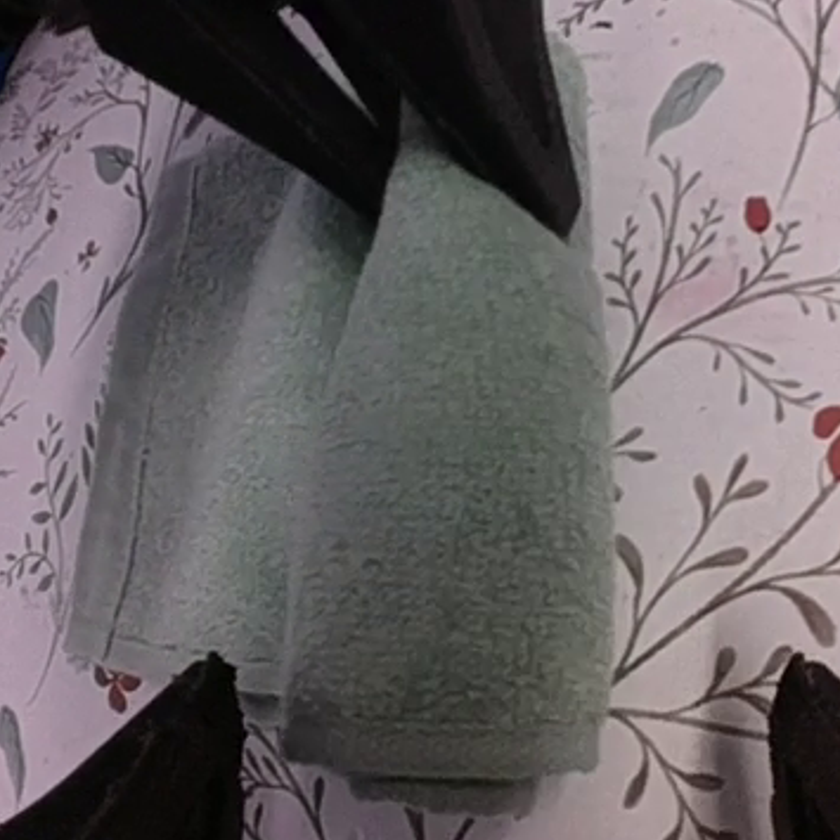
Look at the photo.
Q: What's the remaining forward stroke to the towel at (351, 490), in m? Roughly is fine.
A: 0.02
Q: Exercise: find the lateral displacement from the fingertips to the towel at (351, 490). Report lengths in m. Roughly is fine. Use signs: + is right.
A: -0.02
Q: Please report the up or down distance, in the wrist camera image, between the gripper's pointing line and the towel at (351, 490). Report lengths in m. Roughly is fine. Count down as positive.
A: -0.02
